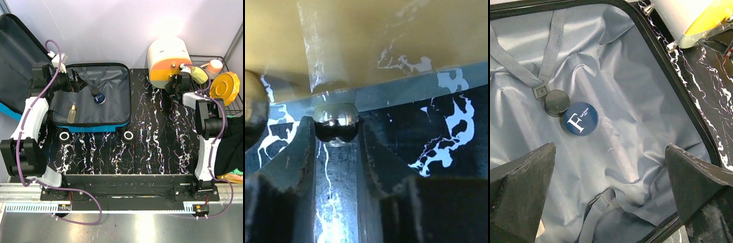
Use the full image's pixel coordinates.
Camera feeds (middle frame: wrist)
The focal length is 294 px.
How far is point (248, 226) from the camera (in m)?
0.035
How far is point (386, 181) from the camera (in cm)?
7.3
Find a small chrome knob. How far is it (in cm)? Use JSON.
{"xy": [336, 120], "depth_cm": 13.0}
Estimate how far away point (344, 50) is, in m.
0.094
